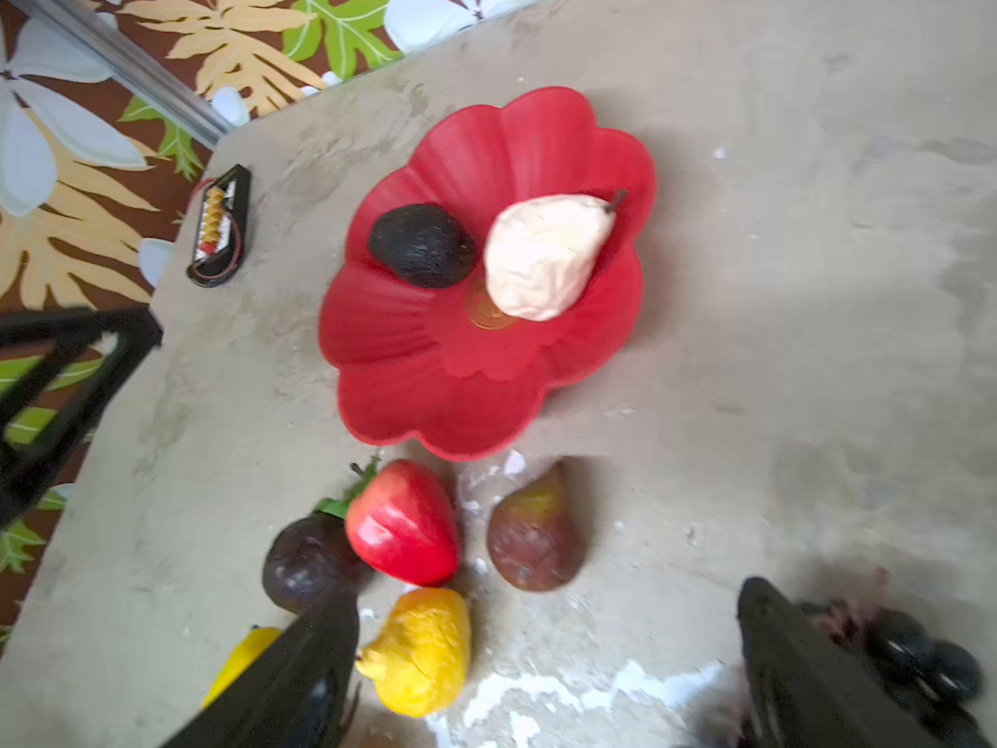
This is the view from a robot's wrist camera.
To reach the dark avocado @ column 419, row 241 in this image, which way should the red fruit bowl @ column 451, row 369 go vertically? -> up
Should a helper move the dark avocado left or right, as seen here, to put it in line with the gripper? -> right
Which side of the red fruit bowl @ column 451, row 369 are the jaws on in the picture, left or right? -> right
